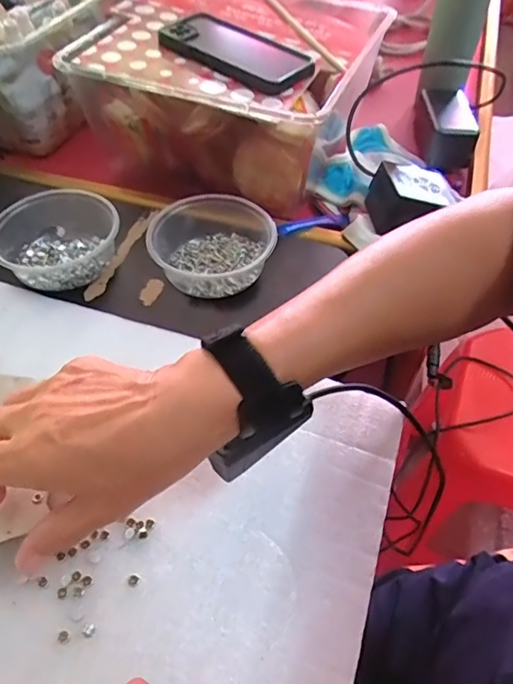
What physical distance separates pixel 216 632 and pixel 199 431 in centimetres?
12.3

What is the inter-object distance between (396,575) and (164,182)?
50.1cm

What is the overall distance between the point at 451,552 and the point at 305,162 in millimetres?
887

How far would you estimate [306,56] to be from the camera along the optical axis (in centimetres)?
56.2

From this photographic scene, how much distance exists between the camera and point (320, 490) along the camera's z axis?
342 mm

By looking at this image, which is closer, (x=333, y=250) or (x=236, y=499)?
(x=236, y=499)

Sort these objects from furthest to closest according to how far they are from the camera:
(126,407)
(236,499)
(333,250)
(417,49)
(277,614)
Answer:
(417,49) → (333,250) → (236,499) → (277,614) → (126,407)

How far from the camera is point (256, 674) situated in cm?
27.7

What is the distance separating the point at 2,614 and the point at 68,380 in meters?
0.140

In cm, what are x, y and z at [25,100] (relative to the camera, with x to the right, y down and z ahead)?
(-28.5, -29.8, 63.3)

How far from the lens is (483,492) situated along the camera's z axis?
2.261 feet

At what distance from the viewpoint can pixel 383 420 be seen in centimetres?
37.8

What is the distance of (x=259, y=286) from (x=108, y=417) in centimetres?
25.0

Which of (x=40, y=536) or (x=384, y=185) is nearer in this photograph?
(x=40, y=536)

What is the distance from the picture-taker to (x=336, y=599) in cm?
30.2

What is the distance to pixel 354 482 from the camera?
0.347m

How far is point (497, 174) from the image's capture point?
41.85 inches

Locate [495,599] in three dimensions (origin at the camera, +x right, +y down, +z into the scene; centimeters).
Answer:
(17.5, 18.8, 37.5)

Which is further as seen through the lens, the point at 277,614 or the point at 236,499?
the point at 236,499

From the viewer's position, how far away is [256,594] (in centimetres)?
30.1

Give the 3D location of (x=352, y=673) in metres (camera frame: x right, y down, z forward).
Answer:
(0.052, 0.180, 0.279)

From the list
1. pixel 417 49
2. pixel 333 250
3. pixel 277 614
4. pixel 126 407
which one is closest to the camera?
pixel 126 407

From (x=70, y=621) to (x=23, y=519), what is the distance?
2.55 inches
